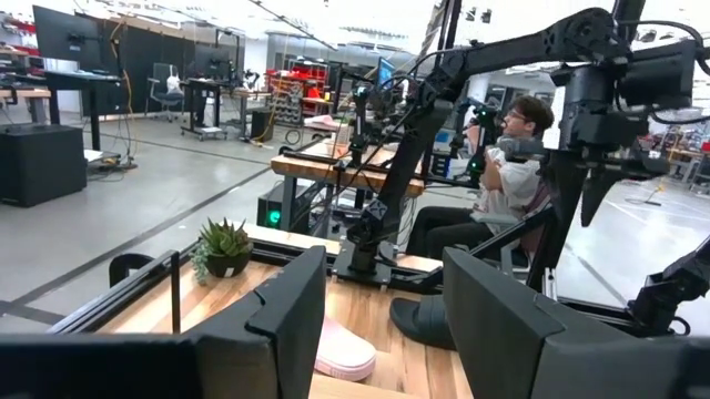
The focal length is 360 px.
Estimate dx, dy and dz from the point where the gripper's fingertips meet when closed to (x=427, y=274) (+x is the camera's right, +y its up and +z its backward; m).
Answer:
(0.145, -0.139, -0.683)

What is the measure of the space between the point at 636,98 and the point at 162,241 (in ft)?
9.55

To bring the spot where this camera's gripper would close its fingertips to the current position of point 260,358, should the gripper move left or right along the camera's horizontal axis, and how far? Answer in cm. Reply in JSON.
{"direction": "left", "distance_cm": 2.5}

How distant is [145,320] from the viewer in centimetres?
58.2

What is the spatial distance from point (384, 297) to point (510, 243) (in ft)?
0.92

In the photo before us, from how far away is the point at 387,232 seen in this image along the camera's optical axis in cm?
78.1

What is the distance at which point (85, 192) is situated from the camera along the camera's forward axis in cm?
338.9

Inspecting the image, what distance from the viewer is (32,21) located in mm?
3288

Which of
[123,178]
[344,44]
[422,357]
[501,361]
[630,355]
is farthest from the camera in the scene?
[344,44]

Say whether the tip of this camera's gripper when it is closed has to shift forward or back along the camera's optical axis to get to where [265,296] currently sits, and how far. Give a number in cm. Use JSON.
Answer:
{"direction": "back", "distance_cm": 3.7}

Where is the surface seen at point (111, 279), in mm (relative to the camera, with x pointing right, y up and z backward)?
(-470, -148, -680)

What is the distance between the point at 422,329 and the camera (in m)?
0.62

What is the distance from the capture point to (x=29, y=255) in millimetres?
2274

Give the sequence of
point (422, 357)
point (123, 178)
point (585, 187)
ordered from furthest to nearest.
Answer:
point (123, 178) > point (422, 357) > point (585, 187)

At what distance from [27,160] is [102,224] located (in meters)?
0.80

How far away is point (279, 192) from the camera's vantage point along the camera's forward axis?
234.9 cm

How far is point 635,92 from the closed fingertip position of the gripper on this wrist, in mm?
514

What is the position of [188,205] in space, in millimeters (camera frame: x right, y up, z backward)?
(-1610, -29, -3406)

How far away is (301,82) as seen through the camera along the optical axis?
17.122ft

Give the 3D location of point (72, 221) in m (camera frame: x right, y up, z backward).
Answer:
(-2.239, -0.146, -2.795)

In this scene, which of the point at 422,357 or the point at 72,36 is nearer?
the point at 422,357

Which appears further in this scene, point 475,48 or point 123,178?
point 123,178

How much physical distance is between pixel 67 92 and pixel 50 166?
4.438 feet

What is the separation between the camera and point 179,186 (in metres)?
3.87

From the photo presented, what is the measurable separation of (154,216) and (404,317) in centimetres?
301.8

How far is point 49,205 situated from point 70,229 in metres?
0.59

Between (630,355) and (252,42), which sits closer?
(630,355)
